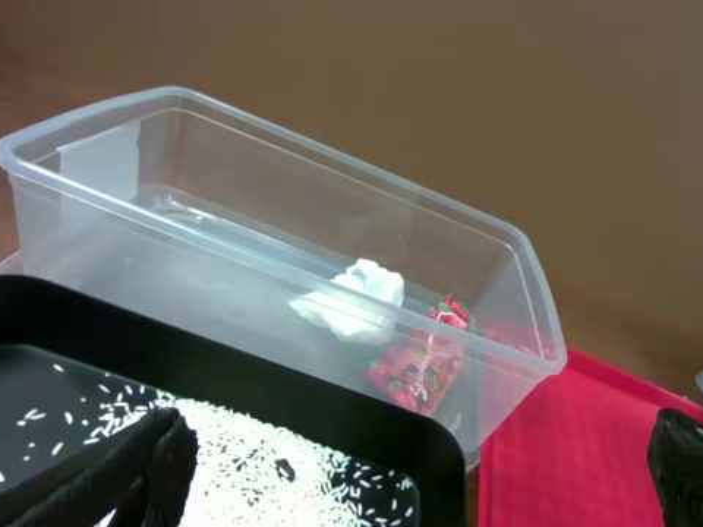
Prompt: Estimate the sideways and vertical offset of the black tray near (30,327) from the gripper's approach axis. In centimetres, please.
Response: Left by 21.2 centimetres, down by 7.0 centimetres.

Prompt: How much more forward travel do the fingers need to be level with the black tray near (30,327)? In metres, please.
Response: Approx. 0.142 metres.

